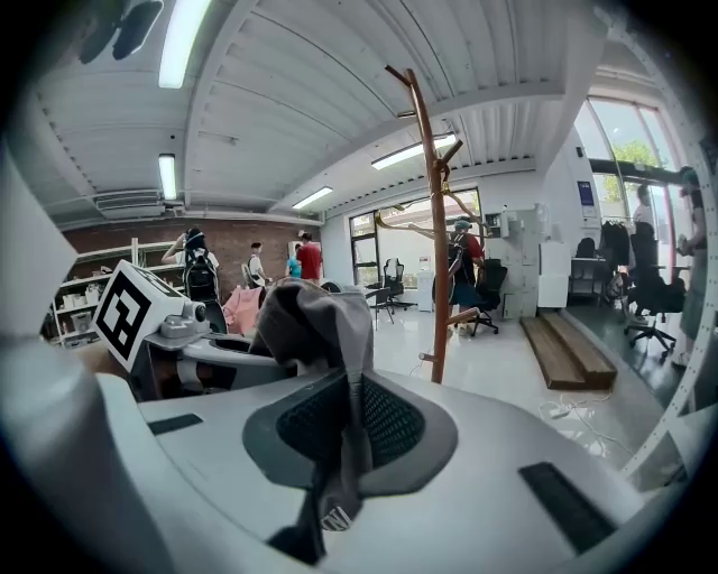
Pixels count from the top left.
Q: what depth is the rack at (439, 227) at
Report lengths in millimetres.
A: Roughly 377 millimetres.
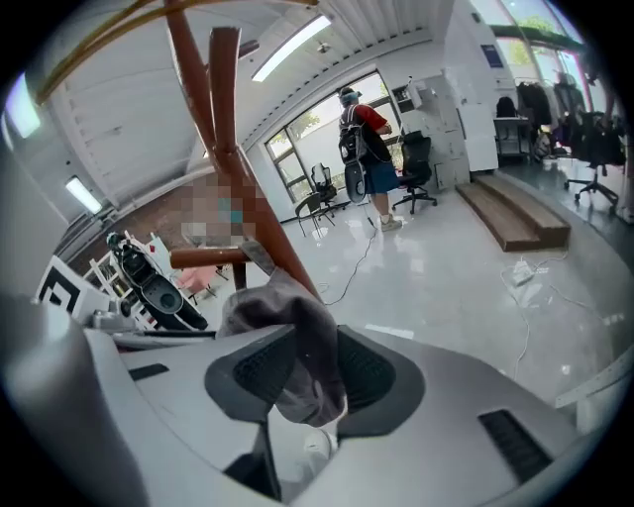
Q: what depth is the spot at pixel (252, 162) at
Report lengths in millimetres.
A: Roughly 3948 millimetres.
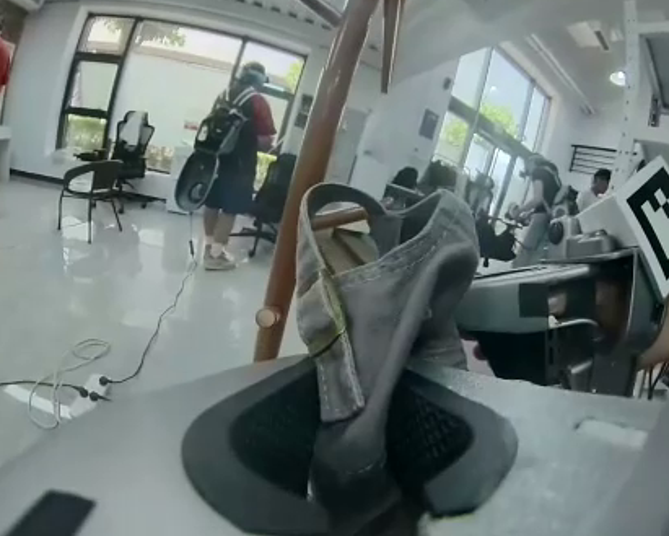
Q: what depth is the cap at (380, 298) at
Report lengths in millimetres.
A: Roughly 96 millimetres.
